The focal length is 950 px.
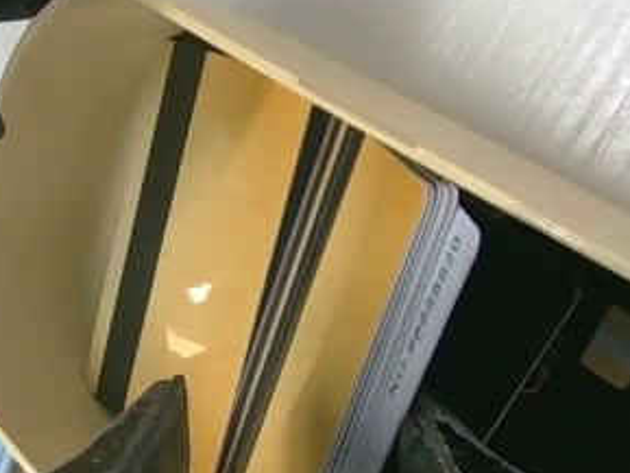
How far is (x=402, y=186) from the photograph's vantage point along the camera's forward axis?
144 mm

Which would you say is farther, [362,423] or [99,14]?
[99,14]

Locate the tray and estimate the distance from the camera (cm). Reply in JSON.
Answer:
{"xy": [16, 267], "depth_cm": 21.8}

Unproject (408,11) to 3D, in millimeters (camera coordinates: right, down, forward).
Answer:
(18, -44, 188)

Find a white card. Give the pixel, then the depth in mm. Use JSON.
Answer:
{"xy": [428, 312], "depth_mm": 129}

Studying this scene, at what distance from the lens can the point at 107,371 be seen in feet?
0.720

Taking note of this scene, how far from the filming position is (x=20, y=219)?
0.709 feet

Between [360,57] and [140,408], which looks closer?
[140,408]

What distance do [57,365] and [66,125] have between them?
0.186 ft

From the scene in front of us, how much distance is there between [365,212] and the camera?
0.504 ft

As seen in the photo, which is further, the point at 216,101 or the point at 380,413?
the point at 216,101

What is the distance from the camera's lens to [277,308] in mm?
175

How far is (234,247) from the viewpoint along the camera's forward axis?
0.626 ft

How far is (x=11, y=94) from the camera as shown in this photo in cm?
20.2

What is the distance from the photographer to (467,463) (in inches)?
4.12

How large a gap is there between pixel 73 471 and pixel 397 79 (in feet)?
0.370

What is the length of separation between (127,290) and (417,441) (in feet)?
0.382

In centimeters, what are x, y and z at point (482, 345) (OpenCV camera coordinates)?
(2.7, 1.8, 15.2)

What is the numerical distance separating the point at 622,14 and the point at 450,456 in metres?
0.089
